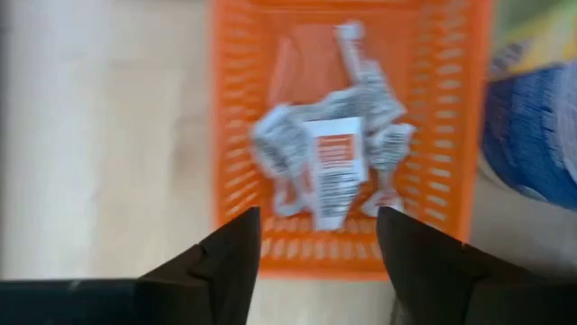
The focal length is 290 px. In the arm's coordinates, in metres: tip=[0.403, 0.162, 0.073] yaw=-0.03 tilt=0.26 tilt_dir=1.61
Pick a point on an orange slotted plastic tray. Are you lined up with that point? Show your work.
Orange slotted plastic tray: pixel (425, 37)
Where the gripper would land: (311, 190)
Offset right in the picture ≈ 0.062 m
Offset up in the picture ≈ 0.084 m
Picture right, in the arm's axes = (cos(yaw), sin(yaw)) = (cos(-0.03), sin(-0.03)) = (1.000, -0.030)
Picture up, in the arm's axes = (-sin(yaw), cos(yaw)) = (0.030, 1.000)
Move = offset right * picture right + offset up * picture up = 0.062 * (1.000, -0.030) + 0.084 * (0.030, 1.000) = (0.065, 0.082) m
Target = tip + move = (0.403, 0.162) + (0.065, 0.082) = (0.468, 0.244) m
Length of the move = sqrt(0.065^2 + 0.082^2) = 0.105 m
Lined up (within 0.02 m)? 0.105 >= 0.02, so no
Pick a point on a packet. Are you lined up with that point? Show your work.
Packet: pixel (337, 163)
Where the gripper would land: (311, 190)
Offset right in the picture ≈ 0.015 m
Offset up in the picture ≈ 0.015 m
Picture right, in the arm's axes = (cos(yaw), sin(yaw)) = (cos(-0.03), sin(-0.03)) = (1.000, -0.030)
Picture up, in the arm's axes = (-sin(yaw), cos(yaw)) = (0.030, 1.000)
Move = offset right * picture right + offset up * picture up = 0.015 * (1.000, -0.030) + 0.015 * (0.030, 1.000) = (0.015, 0.015) m
Target = tip + move = (0.403, 0.162) + (0.015, 0.015) = (0.418, 0.177) m
Length of the move = sqrt(0.015^2 + 0.015^2) = 0.021 m
Lined up (within 0.02 m)? 0.021 >= 0.02, so no
